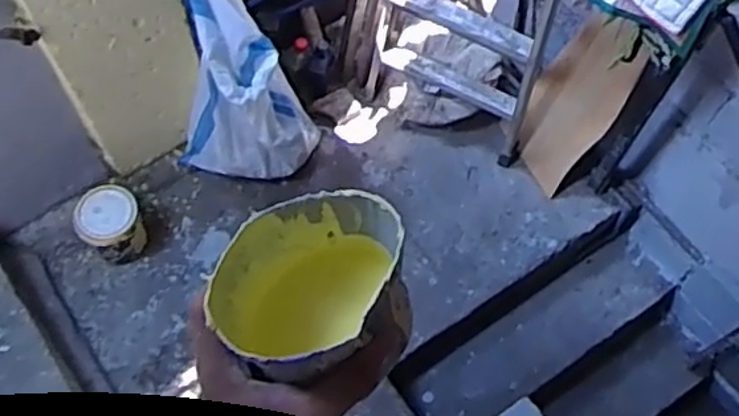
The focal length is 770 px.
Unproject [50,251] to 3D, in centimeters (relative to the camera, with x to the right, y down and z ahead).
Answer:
(-95.4, 12.9, 229.9)

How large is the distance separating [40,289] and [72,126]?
48.4cm

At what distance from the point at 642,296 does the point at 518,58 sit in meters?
0.96

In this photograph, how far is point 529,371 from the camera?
94.83 inches

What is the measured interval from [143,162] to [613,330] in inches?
63.03

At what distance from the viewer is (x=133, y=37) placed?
1930 millimetres

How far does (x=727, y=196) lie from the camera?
232.0cm

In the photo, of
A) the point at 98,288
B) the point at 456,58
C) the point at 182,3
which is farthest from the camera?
the point at 456,58

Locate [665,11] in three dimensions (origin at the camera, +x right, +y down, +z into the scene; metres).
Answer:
(0.670, -0.445, 1.738)

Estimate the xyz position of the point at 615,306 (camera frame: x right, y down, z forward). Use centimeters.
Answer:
(82.0, 33.0, 256.4)

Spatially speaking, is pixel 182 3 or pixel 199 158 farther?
pixel 199 158

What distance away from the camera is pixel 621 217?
2521 millimetres

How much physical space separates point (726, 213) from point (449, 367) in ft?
3.21

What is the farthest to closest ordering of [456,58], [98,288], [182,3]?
[456,58], [98,288], [182,3]

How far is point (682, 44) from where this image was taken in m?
1.76

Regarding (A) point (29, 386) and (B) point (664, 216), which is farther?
(B) point (664, 216)

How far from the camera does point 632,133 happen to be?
2.25 metres

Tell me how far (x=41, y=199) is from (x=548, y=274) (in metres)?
1.59

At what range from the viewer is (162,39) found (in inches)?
77.93

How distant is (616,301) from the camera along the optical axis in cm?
257.2

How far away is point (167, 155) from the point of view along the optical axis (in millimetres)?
2349

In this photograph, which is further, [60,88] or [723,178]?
[723,178]

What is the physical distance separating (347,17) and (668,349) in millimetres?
1599
